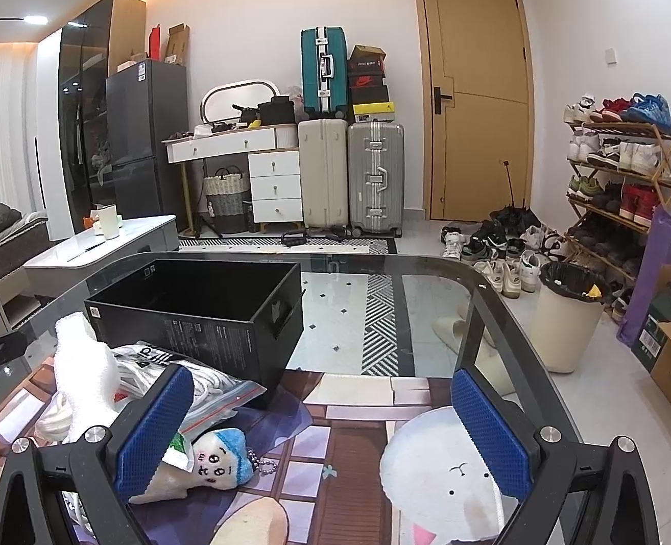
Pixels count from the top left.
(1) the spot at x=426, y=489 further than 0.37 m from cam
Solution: No
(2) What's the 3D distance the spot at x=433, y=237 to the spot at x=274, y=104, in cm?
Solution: Close to 137 cm.
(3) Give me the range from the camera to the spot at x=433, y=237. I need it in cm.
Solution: The spot at x=433, y=237 sits about 202 cm away.
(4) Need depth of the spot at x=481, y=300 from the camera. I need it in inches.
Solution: Looks like 15 in.
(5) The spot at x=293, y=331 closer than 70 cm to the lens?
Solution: Yes
